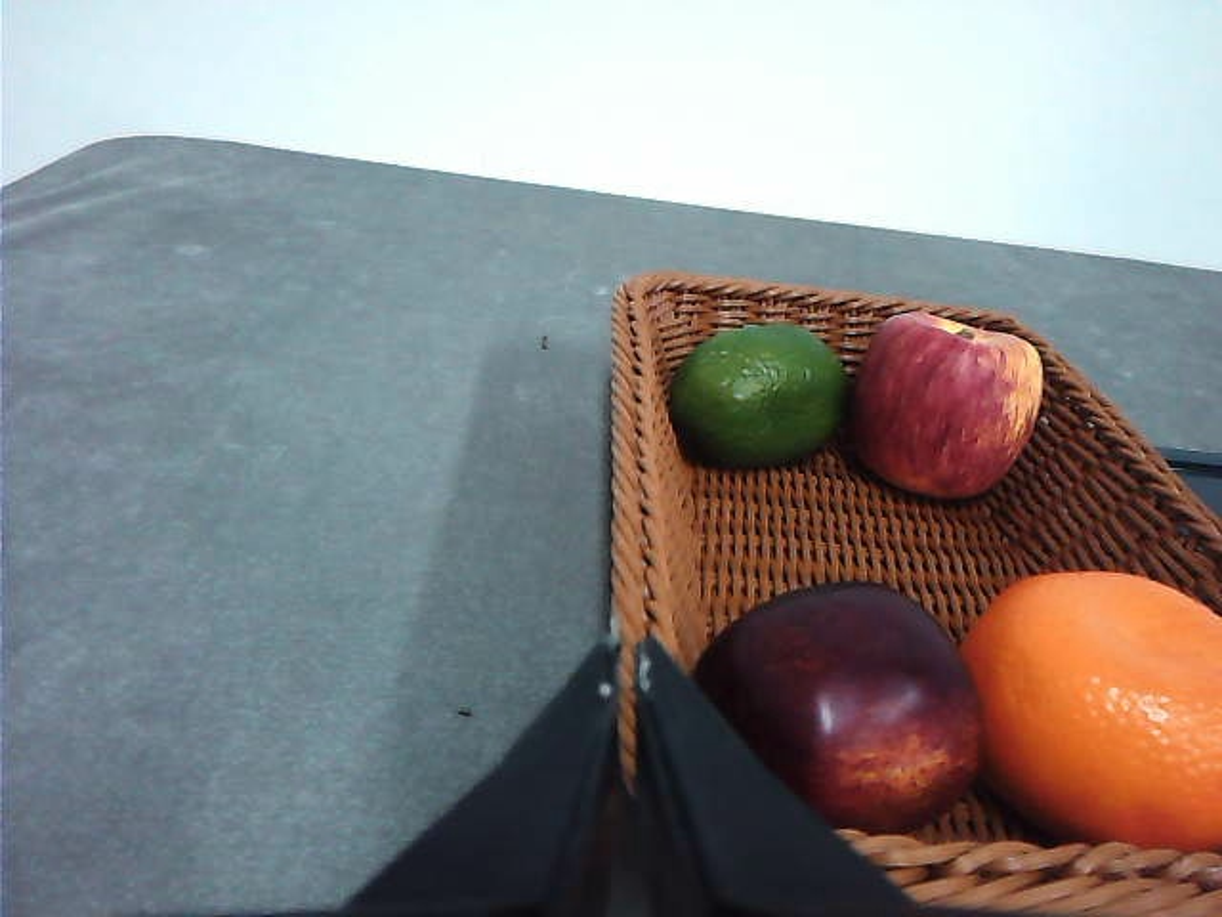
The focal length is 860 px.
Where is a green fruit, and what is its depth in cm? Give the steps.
Position in the image: (757, 392)
Endpoints: (754, 325), (763, 464)
Size in pixels = sqrt((763 - 754)**2 + (464 - 325)**2) = 139 px
Real size ~ 5.7 cm
Distance from the camera = focal length * real size / size in pixels = 860 * 5.7 / 139 = 35.3 cm
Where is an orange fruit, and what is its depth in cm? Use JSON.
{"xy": [1096, 667], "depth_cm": 21.0}
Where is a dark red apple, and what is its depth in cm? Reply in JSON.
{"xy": [837, 679], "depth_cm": 19.5}
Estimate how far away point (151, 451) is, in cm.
34.4
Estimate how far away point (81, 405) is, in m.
0.364
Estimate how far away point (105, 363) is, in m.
0.396
